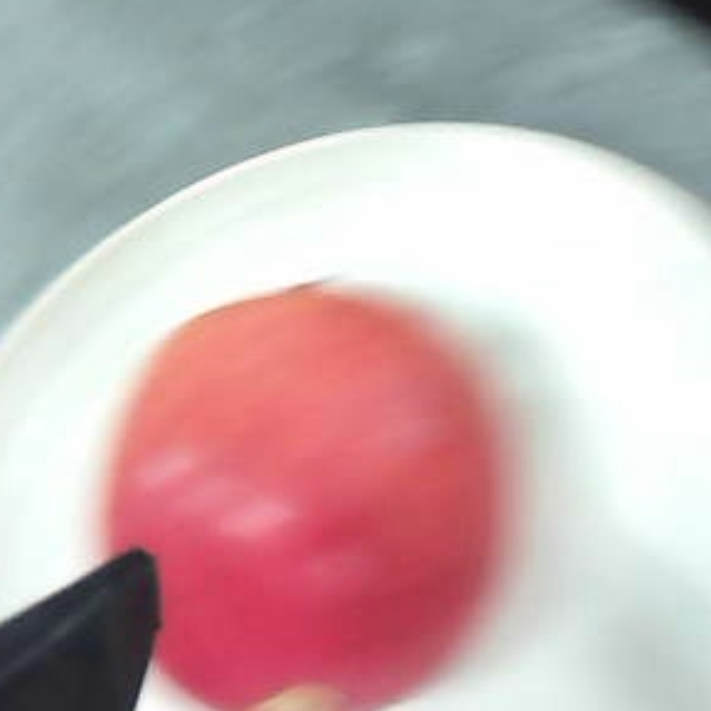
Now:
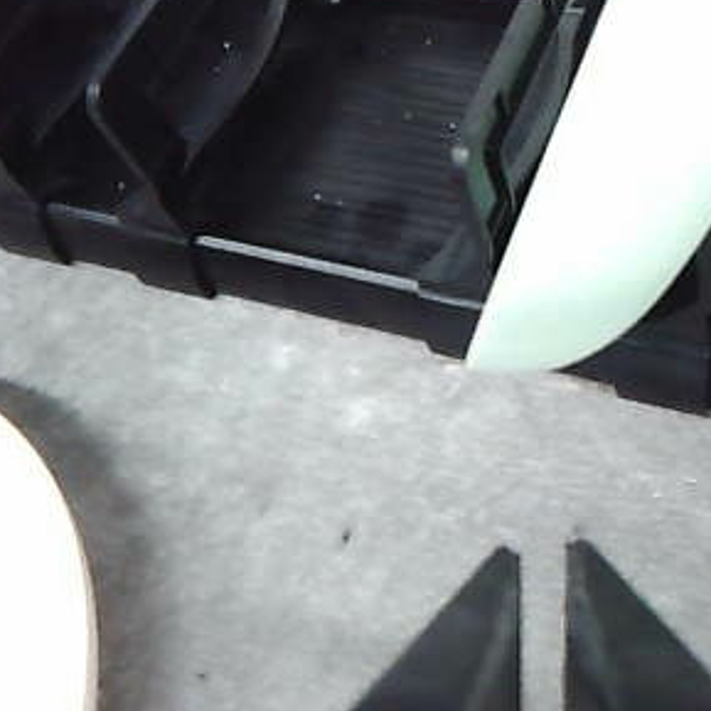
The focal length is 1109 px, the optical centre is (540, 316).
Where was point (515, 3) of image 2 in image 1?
out of view
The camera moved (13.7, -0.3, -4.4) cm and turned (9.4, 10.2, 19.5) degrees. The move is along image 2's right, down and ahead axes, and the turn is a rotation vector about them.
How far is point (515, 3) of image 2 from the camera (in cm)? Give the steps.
Same point in image 1: out of view, so can't triangulate
Estimated depth ≈ 32.7 cm
